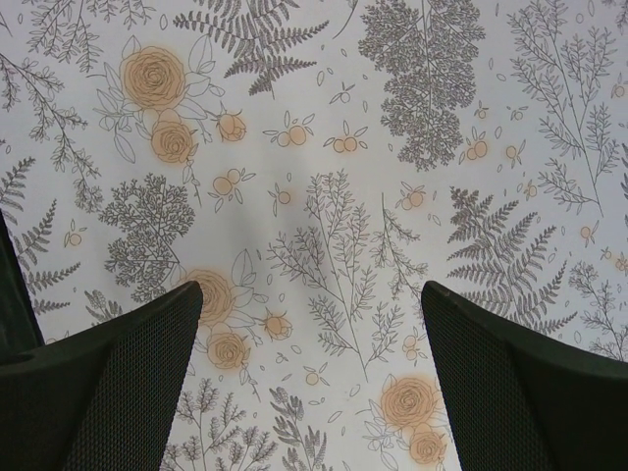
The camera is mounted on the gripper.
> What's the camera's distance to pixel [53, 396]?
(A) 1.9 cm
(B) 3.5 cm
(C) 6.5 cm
C
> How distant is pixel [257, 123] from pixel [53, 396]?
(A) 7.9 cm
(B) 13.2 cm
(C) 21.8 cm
C
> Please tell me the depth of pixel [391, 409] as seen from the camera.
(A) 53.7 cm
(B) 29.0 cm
B
